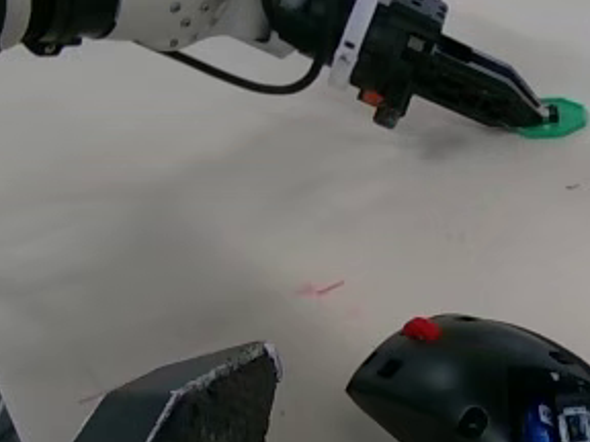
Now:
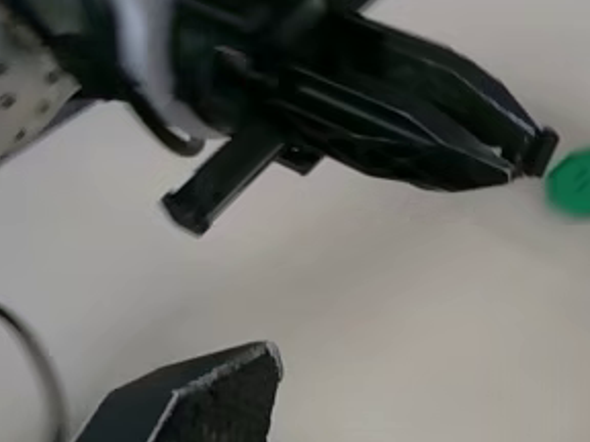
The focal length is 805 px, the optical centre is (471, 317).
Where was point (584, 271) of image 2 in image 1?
[533, 171]
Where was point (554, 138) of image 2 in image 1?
moved
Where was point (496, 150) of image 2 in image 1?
moved
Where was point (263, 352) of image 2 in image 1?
on the gripper
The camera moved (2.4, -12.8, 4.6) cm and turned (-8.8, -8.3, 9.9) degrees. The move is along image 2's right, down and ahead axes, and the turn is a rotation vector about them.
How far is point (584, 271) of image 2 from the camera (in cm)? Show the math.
Match in image 1: (533, 171)
Lens distortion: small
With the camera's turn undone = (533, 171) rotated by (8.8, 8.3, -9.9) degrees = (618, 15)
Parallax in y = 15 - 271 = -256 px
Pixels from centre = 15 - 317 = -302 px
Depth = (focal length * move down - pixels from centre * move ahead) / parallax = (805 * (-12.8) - (-302) * 4.6) / (-256) = (-10304 - (-1389.2)) / (-256) = -8914.8 / (-256) = 34.8 cm
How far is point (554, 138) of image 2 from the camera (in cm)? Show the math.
Match in image 1: it moved, so can't triangulate
Depth by eye ≈ 21.2 cm
